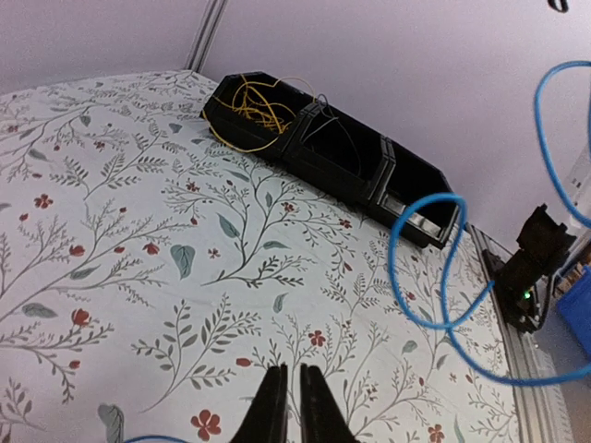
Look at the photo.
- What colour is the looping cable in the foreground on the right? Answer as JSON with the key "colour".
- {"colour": "blue"}
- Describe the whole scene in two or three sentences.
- A table covered with a white floral-patterned surface of leaves and small red flowers stretches across the view. A row of black open bins sits near the far edge, one with yellow cable or cord in it, and a blue cable loops through the air on the right. Dark gripper fingers show at the bottom, and part of some dark equipment is visible at the right edge.
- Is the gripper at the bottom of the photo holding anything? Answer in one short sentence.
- No, the gripper doesn't appear to be holding anything.
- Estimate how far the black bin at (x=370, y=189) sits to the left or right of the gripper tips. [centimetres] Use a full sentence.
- The left-right offset of the black bin at (x=370, y=189) with respect to the end effector is 9.5 cm to the right.
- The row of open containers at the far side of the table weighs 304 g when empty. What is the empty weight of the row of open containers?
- 304 g
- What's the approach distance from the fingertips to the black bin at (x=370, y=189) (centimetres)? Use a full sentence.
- The forward offset of the black bin at (x=370, y=189) from the gripper's fingertips along the approach axis is 29.8 cm.
